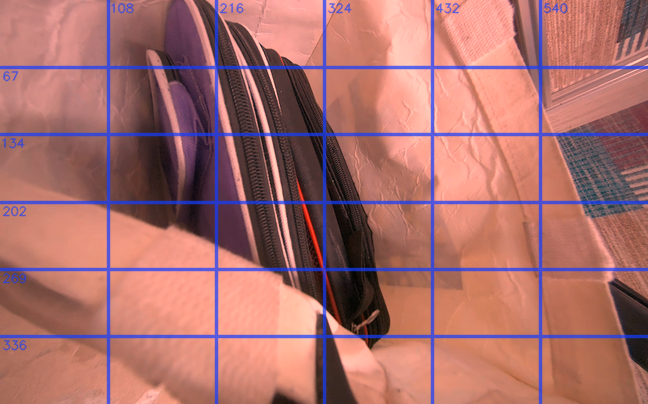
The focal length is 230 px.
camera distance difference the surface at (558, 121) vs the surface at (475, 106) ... 42.2cm
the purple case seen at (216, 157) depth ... 12.1cm
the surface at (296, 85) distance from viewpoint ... 17.8cm
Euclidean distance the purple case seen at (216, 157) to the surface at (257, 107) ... 3.3cm
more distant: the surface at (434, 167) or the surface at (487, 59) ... the surface at (434, 167)
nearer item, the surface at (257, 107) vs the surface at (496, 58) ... the surface at (257, 107)
